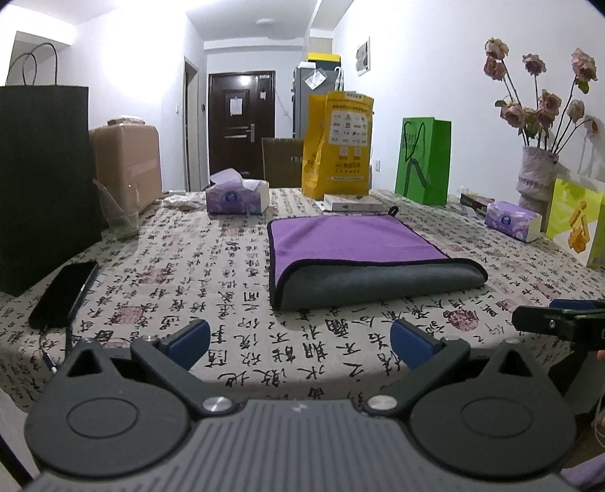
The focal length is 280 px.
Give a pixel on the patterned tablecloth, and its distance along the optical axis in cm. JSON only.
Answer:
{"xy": [212, 273], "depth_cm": 37.0}

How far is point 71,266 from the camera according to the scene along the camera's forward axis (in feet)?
1.110

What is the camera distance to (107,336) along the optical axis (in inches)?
9.17

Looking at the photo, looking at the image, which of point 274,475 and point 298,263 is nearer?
point 274,475

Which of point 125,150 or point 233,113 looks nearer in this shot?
point 125,150

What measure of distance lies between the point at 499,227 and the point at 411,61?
1.408 meters

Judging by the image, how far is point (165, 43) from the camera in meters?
2.186

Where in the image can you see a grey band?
(378, 282)

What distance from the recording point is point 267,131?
4.445 m

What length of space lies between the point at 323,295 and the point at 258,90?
488.5 cm

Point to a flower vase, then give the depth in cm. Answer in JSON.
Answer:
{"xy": [537, 174], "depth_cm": 55.8}

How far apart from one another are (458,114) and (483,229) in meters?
0.833

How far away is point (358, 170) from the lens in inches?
29.89

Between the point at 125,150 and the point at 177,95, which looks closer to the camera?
the point at 125,150

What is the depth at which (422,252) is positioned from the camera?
1.439 feet

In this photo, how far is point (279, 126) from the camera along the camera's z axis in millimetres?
4433

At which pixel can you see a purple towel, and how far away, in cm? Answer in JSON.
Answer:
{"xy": [352, 242], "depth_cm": 47.0}

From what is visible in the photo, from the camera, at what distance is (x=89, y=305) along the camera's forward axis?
273 mm

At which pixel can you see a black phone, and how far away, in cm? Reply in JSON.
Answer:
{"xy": [64, 295], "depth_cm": 27.0}

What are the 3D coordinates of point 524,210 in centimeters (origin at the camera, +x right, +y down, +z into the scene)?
(55.2, -10.5, 53.2)

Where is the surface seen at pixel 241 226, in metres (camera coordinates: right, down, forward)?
(-0.120, -0.053, 0.556)

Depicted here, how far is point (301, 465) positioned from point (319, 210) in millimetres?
651

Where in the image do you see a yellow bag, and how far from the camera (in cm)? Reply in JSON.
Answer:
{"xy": [337, 148], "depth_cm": 70.9}
